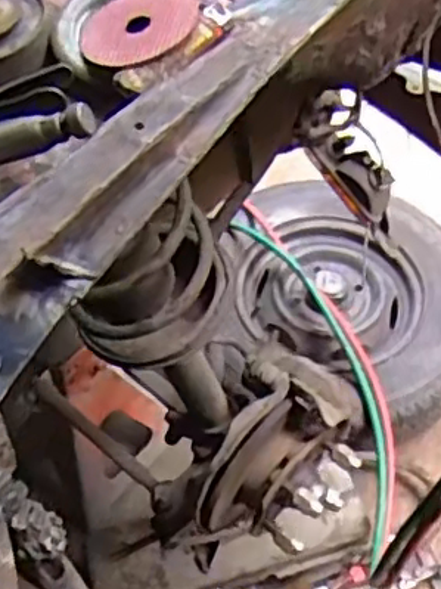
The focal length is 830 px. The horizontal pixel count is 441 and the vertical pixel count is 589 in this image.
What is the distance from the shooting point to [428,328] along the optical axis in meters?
1.439

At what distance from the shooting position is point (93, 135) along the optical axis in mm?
423

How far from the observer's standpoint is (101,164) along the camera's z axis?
16.35 inches

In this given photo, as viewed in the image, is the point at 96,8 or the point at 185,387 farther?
the point at 185,387

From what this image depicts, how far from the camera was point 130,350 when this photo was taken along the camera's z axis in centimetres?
69.7

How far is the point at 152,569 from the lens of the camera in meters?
1.221

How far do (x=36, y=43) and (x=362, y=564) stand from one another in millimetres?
1072

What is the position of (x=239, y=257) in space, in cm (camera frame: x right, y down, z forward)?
(3.5, -6.7, 151.2)

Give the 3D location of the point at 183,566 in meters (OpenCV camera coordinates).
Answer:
(-0.055, 0.398, 1.223)

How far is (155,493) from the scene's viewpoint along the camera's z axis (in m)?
0.985

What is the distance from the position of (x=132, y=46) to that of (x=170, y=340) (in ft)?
0.999

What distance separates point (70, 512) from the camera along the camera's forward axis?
1.448 metres

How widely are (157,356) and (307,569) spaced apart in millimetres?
719

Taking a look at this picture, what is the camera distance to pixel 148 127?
42.7 cm

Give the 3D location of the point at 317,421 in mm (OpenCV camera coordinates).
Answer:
(109, 142, 935)

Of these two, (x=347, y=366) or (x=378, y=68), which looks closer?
(x=378, y=68)

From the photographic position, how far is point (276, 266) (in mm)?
1502

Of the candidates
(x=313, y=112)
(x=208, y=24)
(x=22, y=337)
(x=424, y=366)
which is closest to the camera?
(x=22, y=337)

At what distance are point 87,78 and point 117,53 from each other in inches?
0.87

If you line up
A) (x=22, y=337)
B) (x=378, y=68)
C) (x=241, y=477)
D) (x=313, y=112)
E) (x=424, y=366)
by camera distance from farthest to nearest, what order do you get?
(x=424, y=366) → (x=313, y=112) → (x=241, y=477) → (x=378, y=68) → (x=22, y=337)

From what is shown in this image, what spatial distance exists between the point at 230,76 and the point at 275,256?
3.445 feet

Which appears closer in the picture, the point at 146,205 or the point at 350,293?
the point at 146,205

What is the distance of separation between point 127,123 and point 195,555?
3.050 ft
